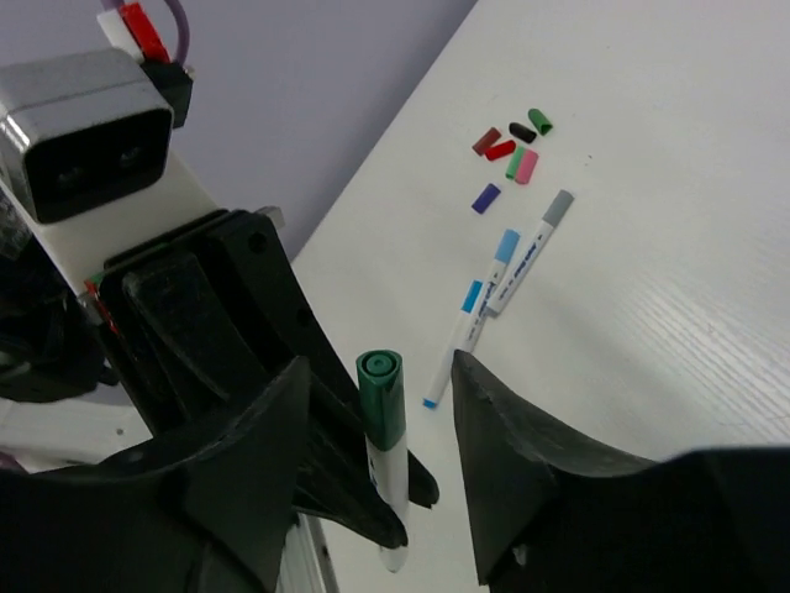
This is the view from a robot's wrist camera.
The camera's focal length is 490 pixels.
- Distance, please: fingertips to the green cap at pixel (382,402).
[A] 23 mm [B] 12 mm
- B
